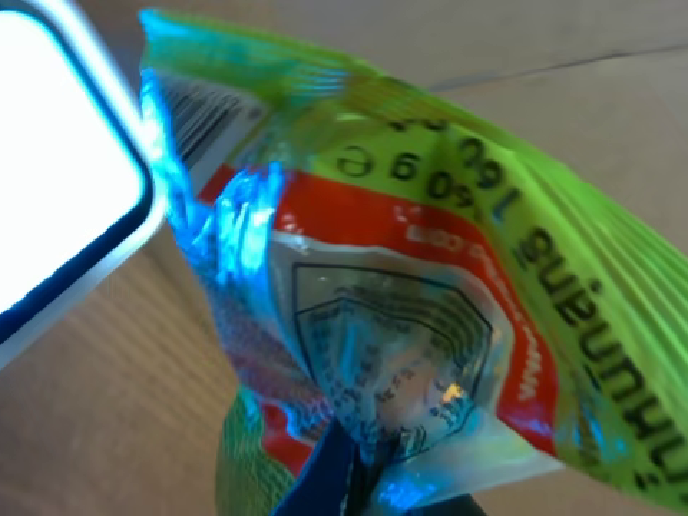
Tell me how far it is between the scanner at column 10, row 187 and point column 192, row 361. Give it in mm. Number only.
191
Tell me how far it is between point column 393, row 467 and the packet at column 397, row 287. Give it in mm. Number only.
28
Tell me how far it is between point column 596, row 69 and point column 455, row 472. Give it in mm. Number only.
174
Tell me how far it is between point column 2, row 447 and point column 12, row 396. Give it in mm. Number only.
20
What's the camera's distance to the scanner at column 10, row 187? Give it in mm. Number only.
131
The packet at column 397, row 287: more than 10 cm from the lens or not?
no
